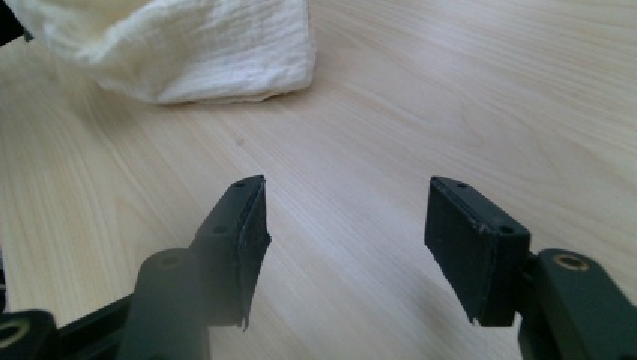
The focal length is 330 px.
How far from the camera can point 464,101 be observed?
183 millimetres

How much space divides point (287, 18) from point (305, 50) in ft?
0.073

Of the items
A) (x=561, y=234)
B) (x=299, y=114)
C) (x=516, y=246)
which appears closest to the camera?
(x=516, y=246)

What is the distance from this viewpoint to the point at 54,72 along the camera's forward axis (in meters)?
0.330

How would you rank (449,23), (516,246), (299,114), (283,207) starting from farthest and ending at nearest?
(449,23)
(299,114)
(283,207)
(516,246)

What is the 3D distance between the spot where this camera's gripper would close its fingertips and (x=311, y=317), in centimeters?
5.6

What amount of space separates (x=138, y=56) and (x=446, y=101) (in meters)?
0.202

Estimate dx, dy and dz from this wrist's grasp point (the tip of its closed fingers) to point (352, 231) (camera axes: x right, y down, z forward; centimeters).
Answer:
(0.7, 1.8, 4.0)

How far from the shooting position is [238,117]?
0.218 metres

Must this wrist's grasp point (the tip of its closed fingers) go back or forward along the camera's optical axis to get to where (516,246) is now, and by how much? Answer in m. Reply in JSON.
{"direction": "back", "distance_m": 0.044}

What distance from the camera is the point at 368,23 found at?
0.250 m

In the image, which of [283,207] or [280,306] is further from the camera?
[283,207]

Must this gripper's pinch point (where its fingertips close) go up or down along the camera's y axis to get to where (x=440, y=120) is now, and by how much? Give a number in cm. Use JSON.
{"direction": "up", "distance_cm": 3.9}

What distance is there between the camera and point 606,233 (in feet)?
0.420

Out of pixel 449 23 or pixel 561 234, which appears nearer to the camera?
pixel 561 234

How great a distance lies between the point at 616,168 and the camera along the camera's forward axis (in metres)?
0.142

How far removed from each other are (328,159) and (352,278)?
0.221 feet

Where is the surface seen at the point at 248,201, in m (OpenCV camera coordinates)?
(-0.018, 0.006, 0.085)

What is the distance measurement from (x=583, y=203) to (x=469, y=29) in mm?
139

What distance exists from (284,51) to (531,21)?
161 mm

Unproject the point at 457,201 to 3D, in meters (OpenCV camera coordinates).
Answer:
(0.036, 0.006, 0.084)

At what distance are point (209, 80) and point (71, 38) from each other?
8.9 cm

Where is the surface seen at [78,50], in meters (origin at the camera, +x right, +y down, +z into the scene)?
(-0.158, -0.085, 0.214)

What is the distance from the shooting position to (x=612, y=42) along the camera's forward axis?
18.4 cm

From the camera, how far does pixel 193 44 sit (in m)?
0.219

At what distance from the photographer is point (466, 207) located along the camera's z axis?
0.080 meters

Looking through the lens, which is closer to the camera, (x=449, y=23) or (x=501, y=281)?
(x=501, y=281)
